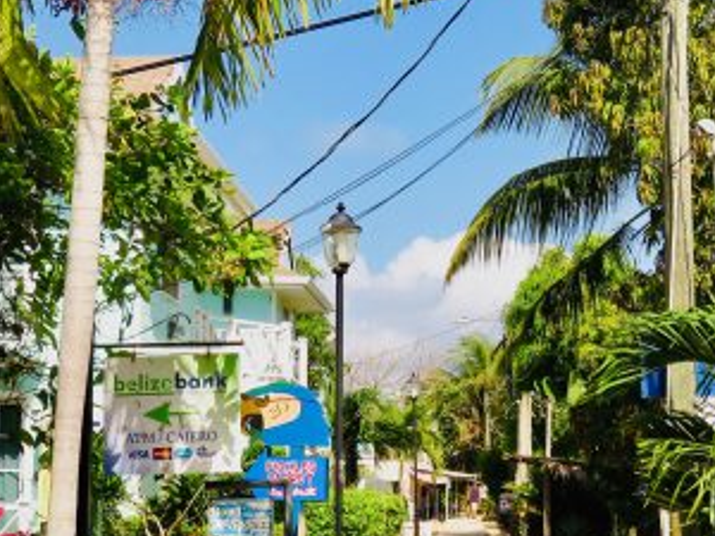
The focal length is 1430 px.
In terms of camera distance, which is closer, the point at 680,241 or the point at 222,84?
the point at 222,84

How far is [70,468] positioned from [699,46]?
566 inches

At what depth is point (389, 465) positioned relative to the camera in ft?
199

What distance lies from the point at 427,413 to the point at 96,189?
60.8 meters

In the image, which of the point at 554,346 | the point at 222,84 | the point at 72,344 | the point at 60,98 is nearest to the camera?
the point at 72,344

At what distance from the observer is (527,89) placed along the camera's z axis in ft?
73.7

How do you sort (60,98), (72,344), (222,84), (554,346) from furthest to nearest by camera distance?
(554,346) > (60,98) > (222,84) > (72,344)

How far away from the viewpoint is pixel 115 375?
10943 millimetres

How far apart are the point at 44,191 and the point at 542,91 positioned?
1204 centimetres

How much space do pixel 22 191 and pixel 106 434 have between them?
76.2 inches

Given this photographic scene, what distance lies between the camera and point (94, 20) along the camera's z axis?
8.29 metres

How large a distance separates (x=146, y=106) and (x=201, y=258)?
4.46 ft

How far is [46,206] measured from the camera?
11.6 meters

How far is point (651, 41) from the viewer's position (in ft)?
65.0

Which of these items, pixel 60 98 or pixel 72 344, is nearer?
pixel 72 344

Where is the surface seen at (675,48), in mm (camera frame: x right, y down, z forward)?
(2863, -1974, 12712)

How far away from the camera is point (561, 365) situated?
24.4m

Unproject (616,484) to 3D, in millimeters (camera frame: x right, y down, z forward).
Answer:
(4344, 3642, 23753)

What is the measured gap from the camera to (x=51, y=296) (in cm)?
1157

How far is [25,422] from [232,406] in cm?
353

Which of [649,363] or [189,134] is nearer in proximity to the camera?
[649,363]

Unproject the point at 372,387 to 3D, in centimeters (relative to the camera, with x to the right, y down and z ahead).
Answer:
(55, 409, 4909)

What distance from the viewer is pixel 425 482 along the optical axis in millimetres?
71934
